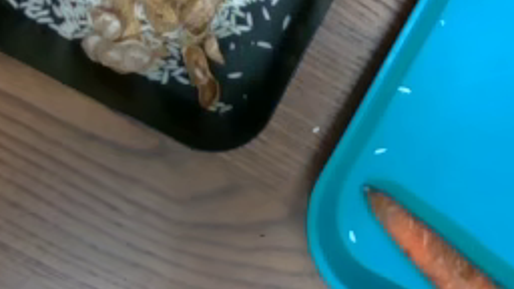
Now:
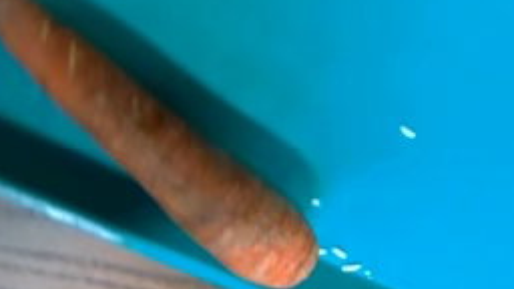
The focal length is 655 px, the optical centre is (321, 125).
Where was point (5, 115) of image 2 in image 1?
[376, 270]
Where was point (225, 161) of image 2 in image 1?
out of view
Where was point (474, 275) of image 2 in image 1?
out of view
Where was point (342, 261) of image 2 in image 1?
out of view
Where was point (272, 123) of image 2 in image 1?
out of view
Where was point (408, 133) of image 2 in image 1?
out of view
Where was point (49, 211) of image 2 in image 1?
out of view
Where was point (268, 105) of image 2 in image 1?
out of view
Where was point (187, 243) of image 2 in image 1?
out of view
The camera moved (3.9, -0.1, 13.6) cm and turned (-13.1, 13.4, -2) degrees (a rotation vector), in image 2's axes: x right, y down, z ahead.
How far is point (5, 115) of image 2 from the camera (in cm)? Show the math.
In image 1: (376, 270)
Lens distortion: small
Without the rotation = (376, 270) rotated by (13.1, -13.4, 2) degrees = (219, 117)
Parallax in x = 219 - 5 = 214 px
Pixels from centre = 219 - 321 = -102 px
Depth = (focal length · move right - pixels from centre · move ahead) / parallax = (655 · 3.9 - (-102) · 13.6) / 214 = (2554.5 - (-1387.2)) / 214 = 3941.7 / 214 = 18.4 cm
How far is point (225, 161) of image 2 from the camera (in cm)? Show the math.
In image 1: out of view, so can't triangulate
Estimated depth ≈ 18.6 cm
